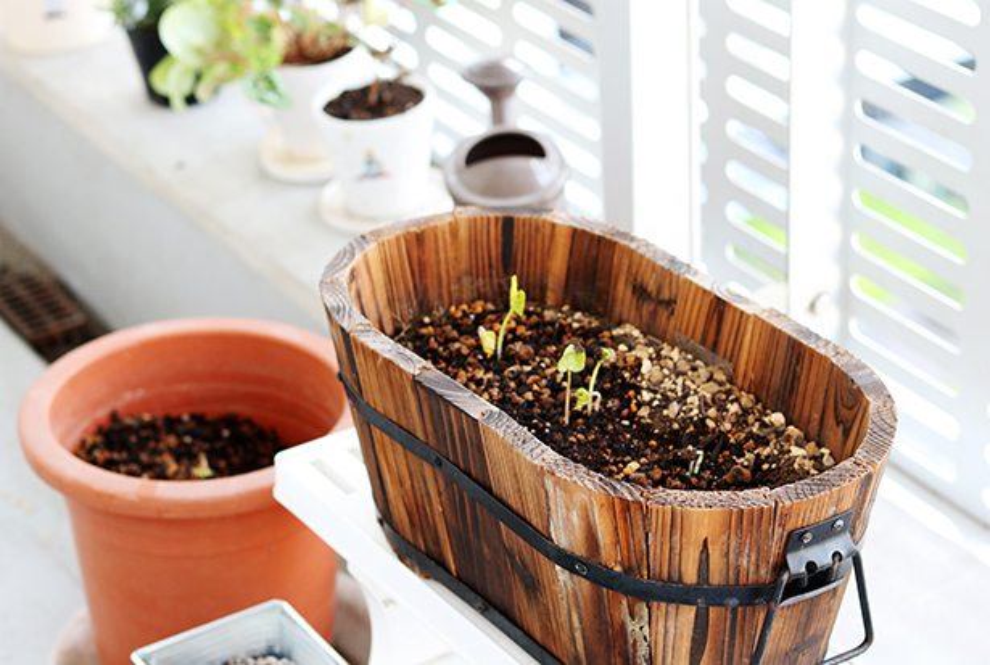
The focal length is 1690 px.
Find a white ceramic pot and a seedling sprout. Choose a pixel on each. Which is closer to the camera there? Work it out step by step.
White ceramic pot: pixel (382, 158), depth ≈ 155.2 cm
Seedling sprout: pixel (570, 366), depth ≈ 101.6 cm
Compare the depths: 101.6 < 155.2
Closer to the camera: seedling sprout
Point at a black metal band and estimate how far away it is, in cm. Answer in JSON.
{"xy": [551, 548], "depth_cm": 93.9}
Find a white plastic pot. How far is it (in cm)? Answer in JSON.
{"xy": [298, 121], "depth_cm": 173.1}
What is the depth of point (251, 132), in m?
1.896
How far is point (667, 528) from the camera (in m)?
0.887
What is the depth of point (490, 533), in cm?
98.9
